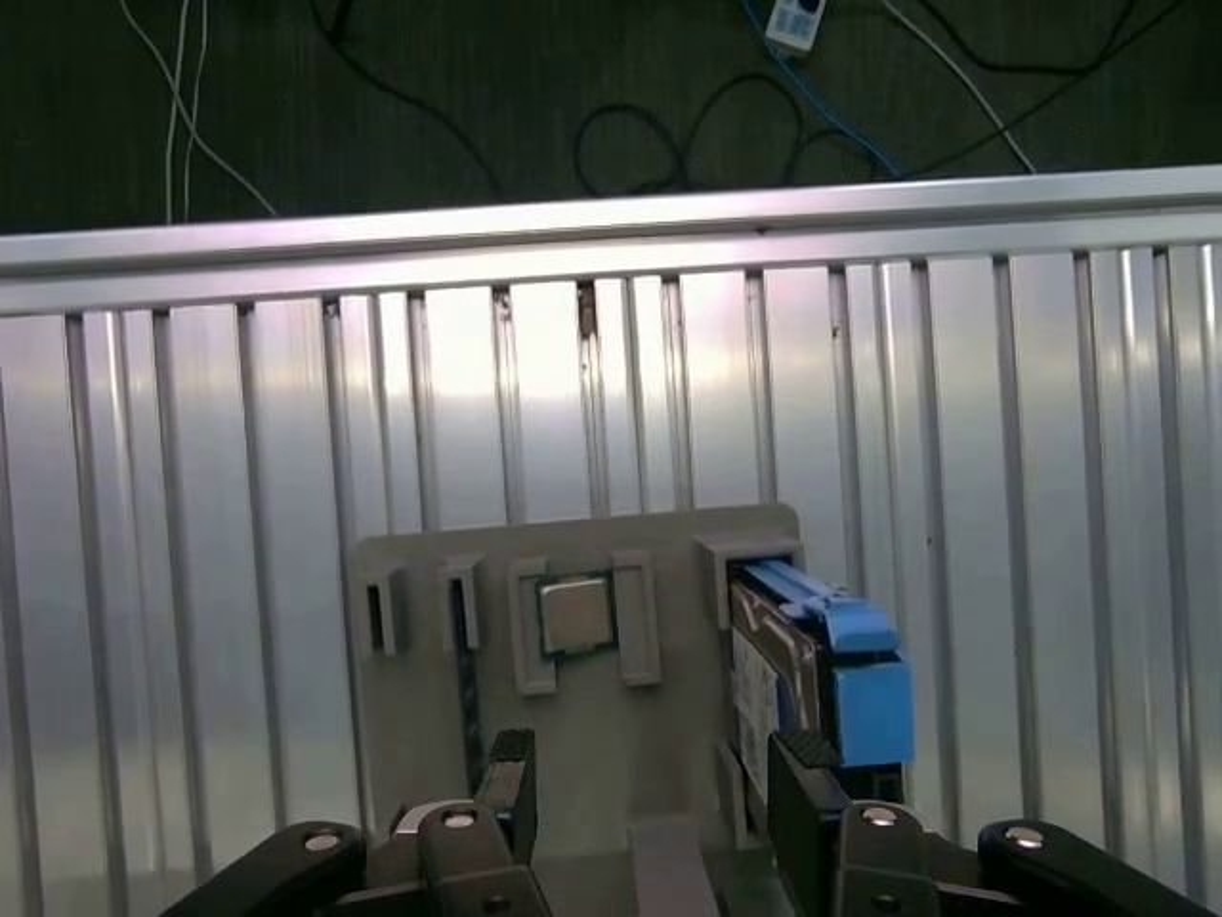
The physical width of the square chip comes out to 3 centimeters.
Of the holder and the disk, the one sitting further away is the holder.
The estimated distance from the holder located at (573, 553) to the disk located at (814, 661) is 16 centimeters.
